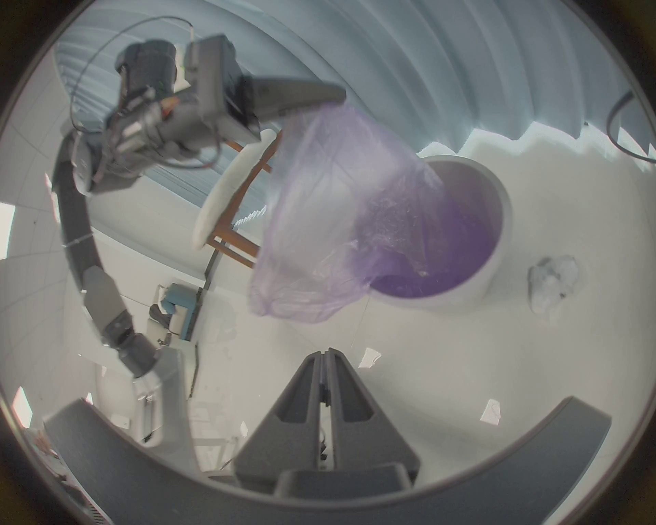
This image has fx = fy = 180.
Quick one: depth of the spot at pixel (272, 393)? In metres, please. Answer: 0.574
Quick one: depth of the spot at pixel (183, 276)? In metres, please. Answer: 2.401
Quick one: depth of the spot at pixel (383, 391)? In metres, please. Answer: 0.332
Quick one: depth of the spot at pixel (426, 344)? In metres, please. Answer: 0.322
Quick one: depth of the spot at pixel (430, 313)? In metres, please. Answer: 0.347
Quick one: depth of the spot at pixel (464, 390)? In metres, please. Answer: 0.227
